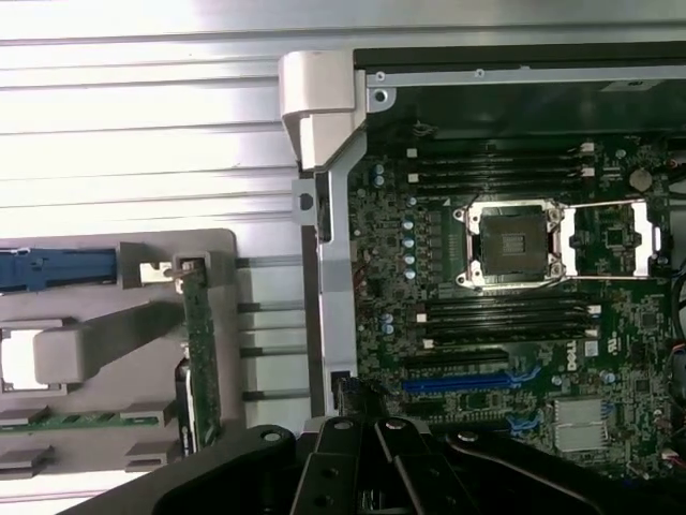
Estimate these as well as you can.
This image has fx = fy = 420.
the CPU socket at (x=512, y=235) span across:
0.08 meters
